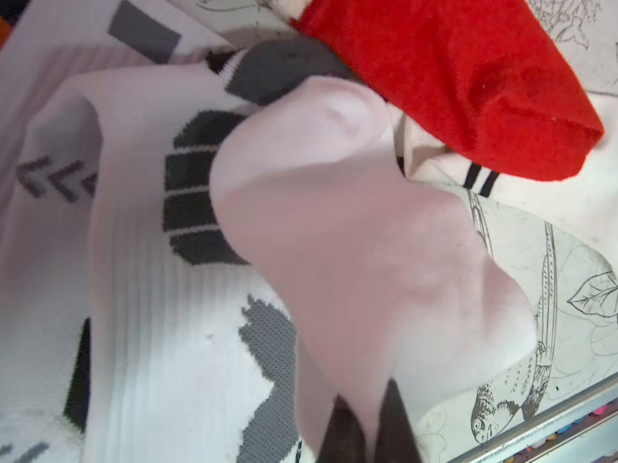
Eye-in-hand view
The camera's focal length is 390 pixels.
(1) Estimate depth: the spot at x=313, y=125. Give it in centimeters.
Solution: It's roughly 14.1 centimeters from the lens.
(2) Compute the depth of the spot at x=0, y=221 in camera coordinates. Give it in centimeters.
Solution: Maybe 14.4 centimeters.
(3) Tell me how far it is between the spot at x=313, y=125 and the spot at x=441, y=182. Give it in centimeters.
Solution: I'd say 7.6 centimeters.
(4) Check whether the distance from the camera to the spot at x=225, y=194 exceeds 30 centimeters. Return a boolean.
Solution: False
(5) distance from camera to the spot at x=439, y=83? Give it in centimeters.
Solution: Roughly 16.2 centimeters from the viewpoint.
